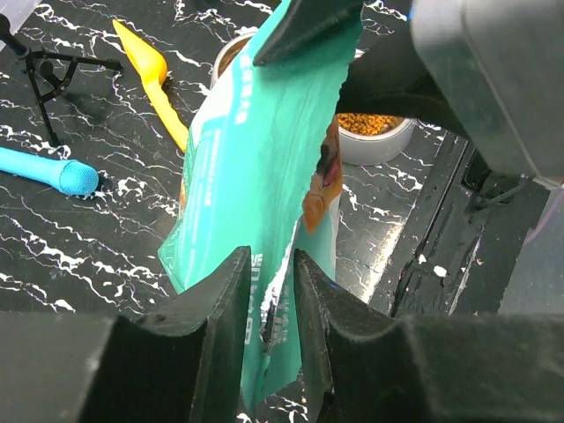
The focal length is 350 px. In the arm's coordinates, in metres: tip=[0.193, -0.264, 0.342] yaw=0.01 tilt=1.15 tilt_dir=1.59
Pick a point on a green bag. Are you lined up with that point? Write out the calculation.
Green bag: pixel (263, 119)
Spot straight below the gripper: (271, 258)
Offset right in the image ~ -0.004 m
Offset up in the image ~ 0.071 m
Image right, in the arm's axes = (cos(yaw), sin(yaw)) = (cos(0.01), sin(0.01)) = (1.000, 0.010)
Image up, in the arm's axes = (-sin(yaw), cos(yaw)) = (-0.010, 1.000)
Move = offset right * image right + offset up * image up = -0.004 * (1.000, 0.010) + 0.071 * (-0.010, 1.000) = (-0.005, 0.071) m
Goal = tip + move = (0.193, -0.264) + (-0.005, 0.071) = (0.188, -0.193) m
Length of the move = sqrt((-0.005)**2 + 0.071**2) = 0.071 m
Lined up (within 0.02 m)? 0.071 >= 0.02, so no
